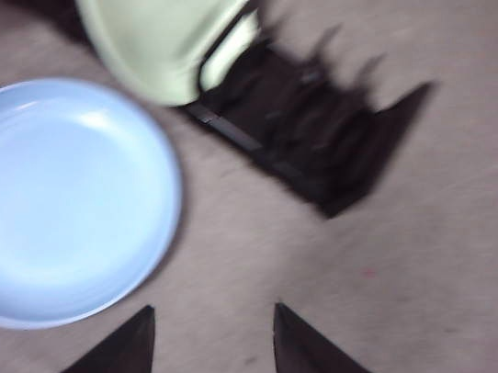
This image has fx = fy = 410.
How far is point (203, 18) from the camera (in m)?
0.38
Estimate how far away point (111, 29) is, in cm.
29.6
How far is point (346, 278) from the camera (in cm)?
37.1
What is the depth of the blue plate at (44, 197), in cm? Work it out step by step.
Physical span ≈ 20.2 cm
Edge pixels: (47, 79), (47, 327)
Span in pixels = 327 − 79 = 248 px
Distance from the camera = focal length × physical span ÷ span in pixels = 410 × 20.2 ÷ 248 = 33.4 cm
